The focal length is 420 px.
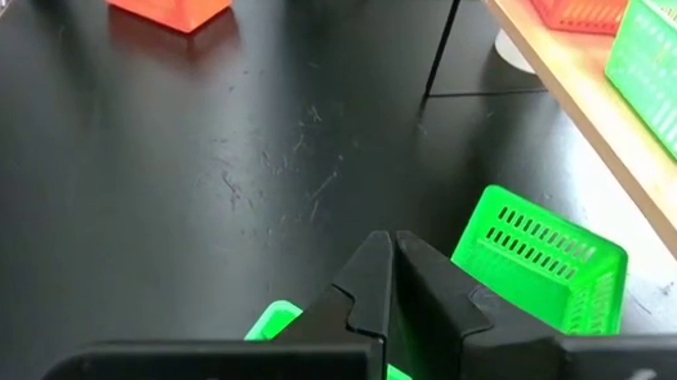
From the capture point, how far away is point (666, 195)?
0.213m

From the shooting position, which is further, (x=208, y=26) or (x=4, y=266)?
(x=208, y=26)

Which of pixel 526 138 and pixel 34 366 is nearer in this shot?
pixel 34 366

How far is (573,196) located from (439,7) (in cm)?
33.1

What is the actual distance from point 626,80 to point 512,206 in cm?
11.4

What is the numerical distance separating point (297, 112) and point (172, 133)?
4.64 inches

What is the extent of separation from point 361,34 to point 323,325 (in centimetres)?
50.6

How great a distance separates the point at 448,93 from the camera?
0.467 meters

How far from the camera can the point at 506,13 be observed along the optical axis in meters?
0.318

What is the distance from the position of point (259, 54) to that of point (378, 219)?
0.244 meters

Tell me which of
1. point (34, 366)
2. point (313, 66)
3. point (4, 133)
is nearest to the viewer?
point (34, 366)

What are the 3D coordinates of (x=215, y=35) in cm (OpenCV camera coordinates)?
(-14.0, -17.7, 49.0)

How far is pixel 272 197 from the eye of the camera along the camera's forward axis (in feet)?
1.187

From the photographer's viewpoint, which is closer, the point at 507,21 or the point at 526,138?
the point at 507,21

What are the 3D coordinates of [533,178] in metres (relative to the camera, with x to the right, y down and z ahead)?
(0.190, -0.011, 0.403)

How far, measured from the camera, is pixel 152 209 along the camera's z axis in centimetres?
34.5

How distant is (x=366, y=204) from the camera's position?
14.44 inches

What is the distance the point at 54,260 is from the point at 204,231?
0.103 m

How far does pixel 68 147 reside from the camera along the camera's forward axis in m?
0.375

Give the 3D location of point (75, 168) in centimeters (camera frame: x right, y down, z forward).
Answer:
(-21.8, -1.8, 36.2)

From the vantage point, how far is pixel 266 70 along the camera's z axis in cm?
46.2

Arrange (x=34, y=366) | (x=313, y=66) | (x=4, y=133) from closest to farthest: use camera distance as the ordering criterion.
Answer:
1. (x=34, y=366)
2. (x=4, y=133)
3. (x=313, y=66)

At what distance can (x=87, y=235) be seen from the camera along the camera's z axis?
12.85 inches
